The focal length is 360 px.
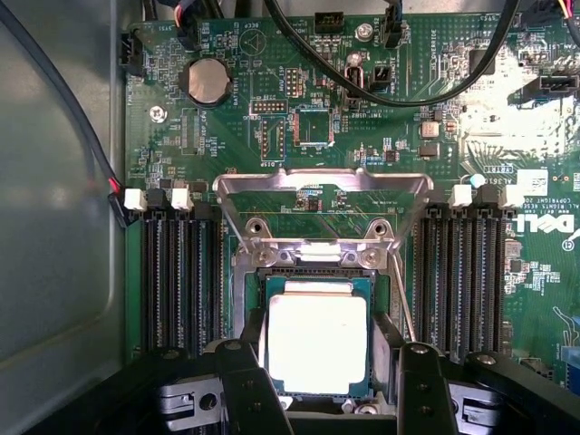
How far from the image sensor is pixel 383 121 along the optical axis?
16.0 cm

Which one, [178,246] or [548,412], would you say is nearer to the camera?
[548,412]

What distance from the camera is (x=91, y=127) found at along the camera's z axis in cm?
14.2

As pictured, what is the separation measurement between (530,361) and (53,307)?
0.645 feet

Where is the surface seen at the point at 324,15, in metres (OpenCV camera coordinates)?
(0.016, -0.091, 0.157)

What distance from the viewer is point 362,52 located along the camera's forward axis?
15.9 centimetres

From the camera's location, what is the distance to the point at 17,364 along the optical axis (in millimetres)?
112

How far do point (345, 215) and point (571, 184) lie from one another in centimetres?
10.0

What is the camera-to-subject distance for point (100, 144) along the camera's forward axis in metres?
0.153

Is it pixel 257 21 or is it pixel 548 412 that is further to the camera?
pixel 257 21

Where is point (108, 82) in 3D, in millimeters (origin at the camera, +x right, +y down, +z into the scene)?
(-81, -62, 158)

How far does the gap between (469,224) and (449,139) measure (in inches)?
1.53

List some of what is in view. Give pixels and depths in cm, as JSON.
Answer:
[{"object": "round battery", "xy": [207, 81], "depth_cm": 16.0}, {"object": "socket", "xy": [317, 272], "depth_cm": 15.8}, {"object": "cpu", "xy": [317, 340], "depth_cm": 14.7}]

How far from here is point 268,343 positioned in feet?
0.484

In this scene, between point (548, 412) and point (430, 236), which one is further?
point (430, 236)

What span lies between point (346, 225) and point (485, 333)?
0.253ft

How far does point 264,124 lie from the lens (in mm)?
163

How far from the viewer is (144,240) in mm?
164
